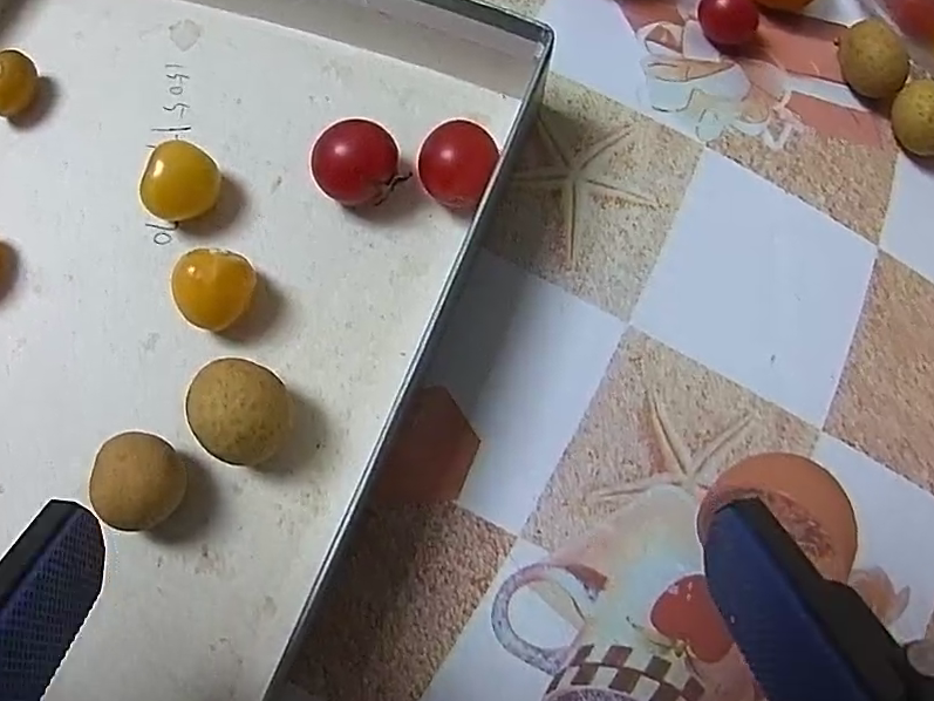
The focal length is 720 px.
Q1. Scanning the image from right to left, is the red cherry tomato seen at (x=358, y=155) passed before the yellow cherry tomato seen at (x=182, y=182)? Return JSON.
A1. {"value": "yes"}

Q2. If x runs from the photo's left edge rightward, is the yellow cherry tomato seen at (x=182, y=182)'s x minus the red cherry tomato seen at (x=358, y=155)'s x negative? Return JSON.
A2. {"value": "yes"}

